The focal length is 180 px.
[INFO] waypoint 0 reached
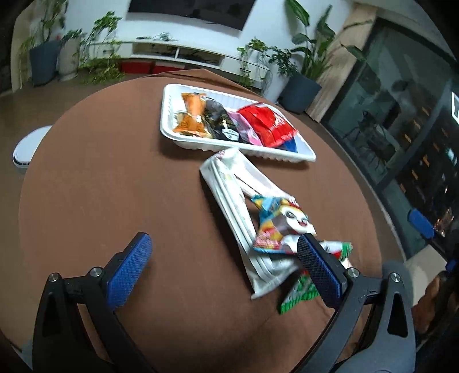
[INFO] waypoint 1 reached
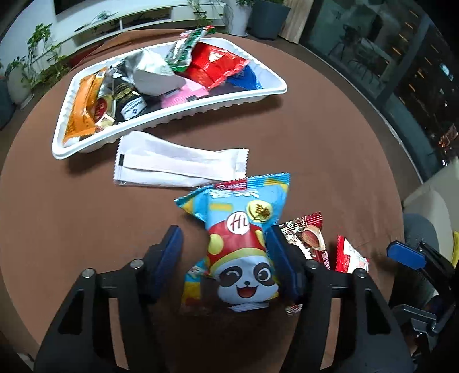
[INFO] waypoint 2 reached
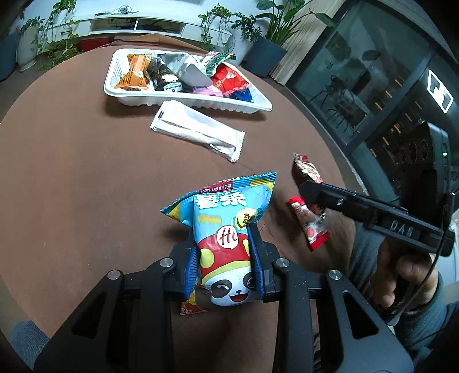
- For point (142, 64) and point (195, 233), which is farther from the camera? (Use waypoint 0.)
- Point (142, 64)
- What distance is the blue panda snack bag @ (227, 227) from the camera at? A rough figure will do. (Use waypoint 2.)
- Around 107 mm
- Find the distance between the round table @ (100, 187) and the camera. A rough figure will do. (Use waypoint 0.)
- Around 215 mm
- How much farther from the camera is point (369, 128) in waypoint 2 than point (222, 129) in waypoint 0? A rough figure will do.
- 1471 mm
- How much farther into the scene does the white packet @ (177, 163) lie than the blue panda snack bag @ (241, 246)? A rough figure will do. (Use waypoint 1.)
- Around 54 mm
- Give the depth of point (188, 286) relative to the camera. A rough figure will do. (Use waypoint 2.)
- Around 73 mm
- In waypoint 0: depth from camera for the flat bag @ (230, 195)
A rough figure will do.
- Around 222 mm
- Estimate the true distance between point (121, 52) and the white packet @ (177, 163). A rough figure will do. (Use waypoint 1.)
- Around 383 mm
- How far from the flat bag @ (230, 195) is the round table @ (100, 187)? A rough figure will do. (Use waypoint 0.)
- Around 191 mm
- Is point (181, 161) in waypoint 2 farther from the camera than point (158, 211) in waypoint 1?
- Yes
